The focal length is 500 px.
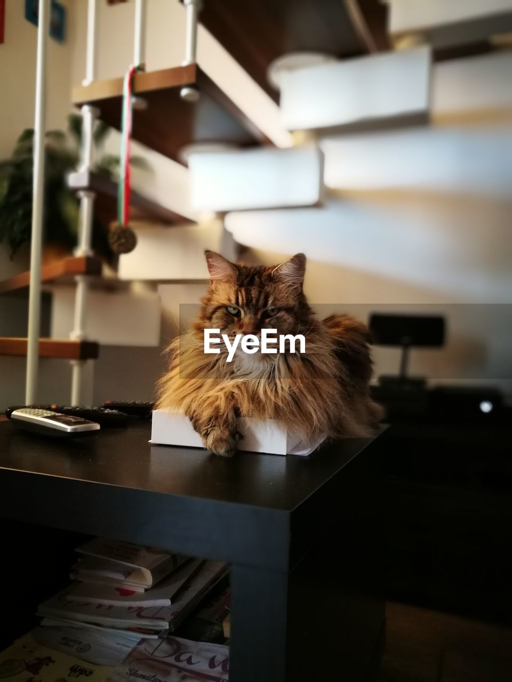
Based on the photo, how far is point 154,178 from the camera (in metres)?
1.41

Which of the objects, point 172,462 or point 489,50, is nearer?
point 172,462

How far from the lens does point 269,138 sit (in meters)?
1.30

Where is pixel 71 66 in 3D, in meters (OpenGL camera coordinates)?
(-0.54, 0.81, -1.47)

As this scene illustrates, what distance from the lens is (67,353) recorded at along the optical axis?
4.07 ft

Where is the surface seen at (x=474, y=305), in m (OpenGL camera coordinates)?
(0.51, 0.08, -1.17)

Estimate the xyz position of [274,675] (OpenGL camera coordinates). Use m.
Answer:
(0.02, -0.28, -0.41)

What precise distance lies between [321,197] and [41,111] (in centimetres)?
72

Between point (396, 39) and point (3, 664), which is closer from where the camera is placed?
point (3, 664)

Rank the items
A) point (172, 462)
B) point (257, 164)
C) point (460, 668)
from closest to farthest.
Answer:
point (172, 462)
point (460, 668)
point (257, 164)

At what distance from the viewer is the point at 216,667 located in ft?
2.04

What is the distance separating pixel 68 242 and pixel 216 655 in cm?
103

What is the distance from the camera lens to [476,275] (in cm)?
116

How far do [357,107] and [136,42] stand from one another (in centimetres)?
58

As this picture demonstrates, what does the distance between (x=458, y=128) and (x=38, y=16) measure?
1.09m

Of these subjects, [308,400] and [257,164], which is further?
[257,164]

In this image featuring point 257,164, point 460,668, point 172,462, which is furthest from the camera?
point 257,164

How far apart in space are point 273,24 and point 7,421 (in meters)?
0.98

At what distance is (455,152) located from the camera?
3.80ft

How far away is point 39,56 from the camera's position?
1237 millimetres

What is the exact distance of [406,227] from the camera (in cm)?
121

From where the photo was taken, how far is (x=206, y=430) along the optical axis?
2.06ft

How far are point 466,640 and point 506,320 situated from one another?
75 centimetres
